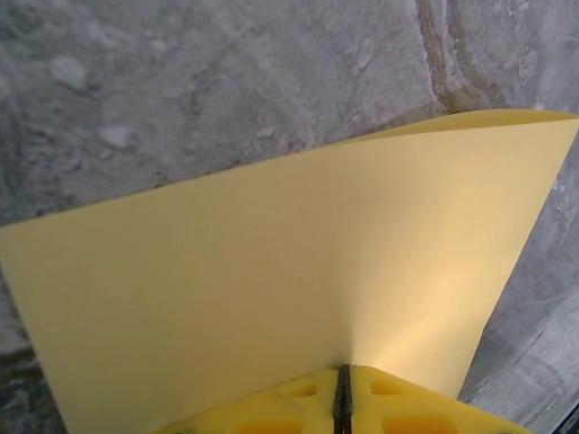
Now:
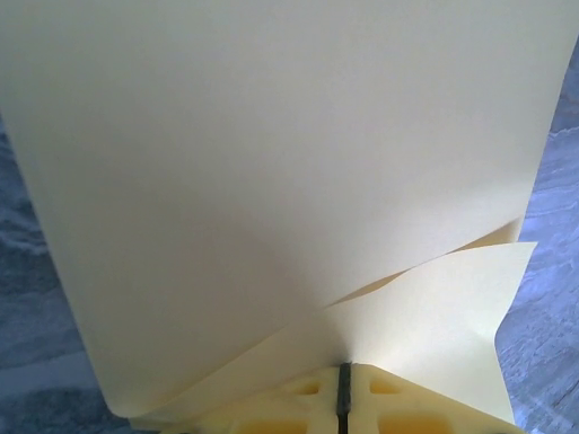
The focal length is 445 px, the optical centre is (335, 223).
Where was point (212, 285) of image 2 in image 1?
out of view
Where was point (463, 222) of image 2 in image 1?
hidden
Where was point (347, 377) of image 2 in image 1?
on the gripper
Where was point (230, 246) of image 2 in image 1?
out of view
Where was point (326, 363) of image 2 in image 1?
moved
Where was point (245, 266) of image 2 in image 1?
out of view
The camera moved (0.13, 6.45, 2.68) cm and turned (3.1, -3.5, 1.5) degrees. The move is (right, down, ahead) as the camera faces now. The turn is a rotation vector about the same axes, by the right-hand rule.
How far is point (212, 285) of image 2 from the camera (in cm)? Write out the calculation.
In image 1: out of view, so can't triangulate
Estimated depth ≈ 6.4 cm
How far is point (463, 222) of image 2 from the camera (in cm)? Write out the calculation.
In image 1: hidden, so can't triangulate
Estimated depth ≈ 9.8 cm
